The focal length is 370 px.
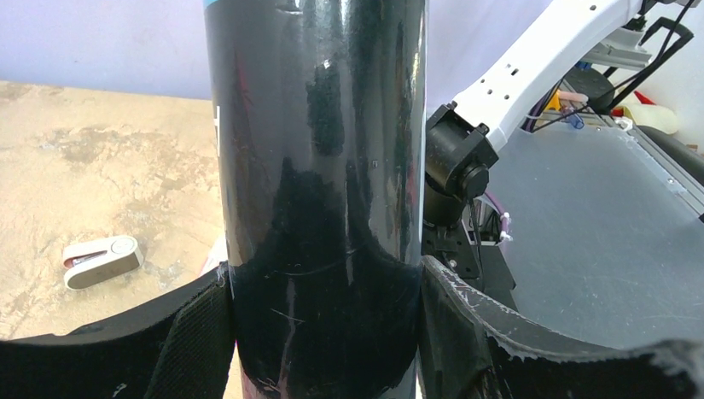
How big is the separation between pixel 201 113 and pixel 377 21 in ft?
1.891

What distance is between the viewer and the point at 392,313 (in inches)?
4.14

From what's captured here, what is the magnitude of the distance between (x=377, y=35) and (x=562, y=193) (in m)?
0.595

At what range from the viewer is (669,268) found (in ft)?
1.613

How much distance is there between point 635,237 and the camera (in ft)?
1.735

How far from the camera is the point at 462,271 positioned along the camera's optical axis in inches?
16.71

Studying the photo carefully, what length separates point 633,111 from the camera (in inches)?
87.63

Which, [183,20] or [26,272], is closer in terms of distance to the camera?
[26,272]

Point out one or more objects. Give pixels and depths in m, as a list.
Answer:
- tube [323,165]: 0.087 m

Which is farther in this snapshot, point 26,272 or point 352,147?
point 26,272

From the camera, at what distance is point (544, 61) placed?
35.8cm

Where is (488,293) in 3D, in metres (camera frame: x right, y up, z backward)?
(0.155, -0.106, -0.411)

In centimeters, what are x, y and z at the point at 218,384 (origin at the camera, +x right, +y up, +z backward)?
(-4.3, -5.9, -11.6)

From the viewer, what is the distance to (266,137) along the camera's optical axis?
0.287ft

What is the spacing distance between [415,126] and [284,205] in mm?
40

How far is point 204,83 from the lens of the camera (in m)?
0.633

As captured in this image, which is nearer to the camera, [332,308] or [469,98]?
[332,308]

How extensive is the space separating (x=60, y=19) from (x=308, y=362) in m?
0.706
